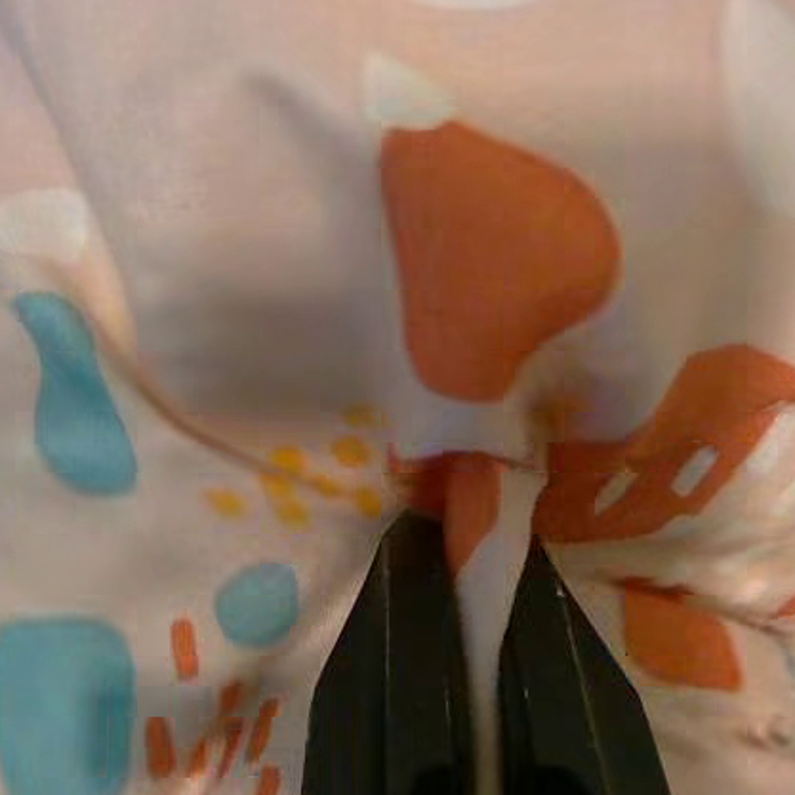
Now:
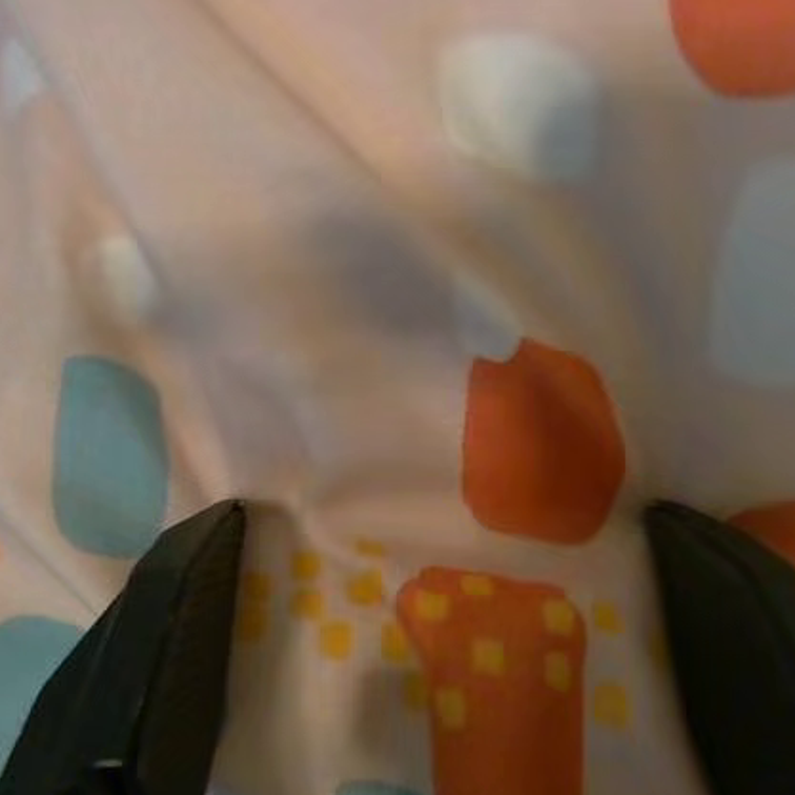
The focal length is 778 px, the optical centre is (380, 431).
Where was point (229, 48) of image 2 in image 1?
out of view
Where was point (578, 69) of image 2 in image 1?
out of view
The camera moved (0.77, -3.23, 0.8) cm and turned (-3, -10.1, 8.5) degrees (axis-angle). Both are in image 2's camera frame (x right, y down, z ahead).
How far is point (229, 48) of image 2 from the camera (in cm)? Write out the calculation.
Match in image 1: out of view, so can't triangulate
Estimated depth ≈ 9.4 cm
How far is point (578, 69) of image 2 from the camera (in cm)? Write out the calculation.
Match in image 1: out of view, so can't triangulate
Estimated depth ≈ 9.1 cm
